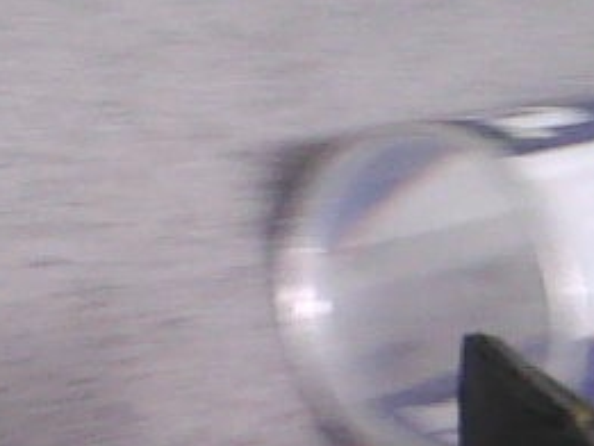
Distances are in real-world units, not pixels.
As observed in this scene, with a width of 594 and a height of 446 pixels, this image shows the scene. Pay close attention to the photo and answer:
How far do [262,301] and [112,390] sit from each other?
4.8 cm

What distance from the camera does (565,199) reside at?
0.25 metres

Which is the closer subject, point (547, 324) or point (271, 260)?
point (547, 324)

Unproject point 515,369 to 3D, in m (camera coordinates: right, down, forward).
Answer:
(0.021, 0.014, 0.114)

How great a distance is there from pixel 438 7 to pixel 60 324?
16.8 centimetres

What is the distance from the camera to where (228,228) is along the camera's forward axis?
26.1 cm

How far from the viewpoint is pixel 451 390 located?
0.25 meters

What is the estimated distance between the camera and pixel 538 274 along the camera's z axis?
246mm

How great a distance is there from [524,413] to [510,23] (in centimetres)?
26.8

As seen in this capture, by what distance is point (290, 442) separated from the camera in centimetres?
25.5

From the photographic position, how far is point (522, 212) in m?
0.25

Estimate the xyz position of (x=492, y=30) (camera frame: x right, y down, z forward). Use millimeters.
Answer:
(60, -60, 352)

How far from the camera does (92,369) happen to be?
0.23 m

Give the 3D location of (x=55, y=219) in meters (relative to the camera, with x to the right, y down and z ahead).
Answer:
(-0.050, -0.001, 0.230)

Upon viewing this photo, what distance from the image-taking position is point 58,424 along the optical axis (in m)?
0.22

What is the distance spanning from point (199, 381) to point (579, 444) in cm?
15.4

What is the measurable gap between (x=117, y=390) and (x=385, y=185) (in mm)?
78

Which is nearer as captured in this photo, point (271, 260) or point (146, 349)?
point (146, 349)

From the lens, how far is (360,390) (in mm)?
257

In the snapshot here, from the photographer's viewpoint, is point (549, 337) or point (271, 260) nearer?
point (549, 337)

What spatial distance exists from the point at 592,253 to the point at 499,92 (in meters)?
0.11
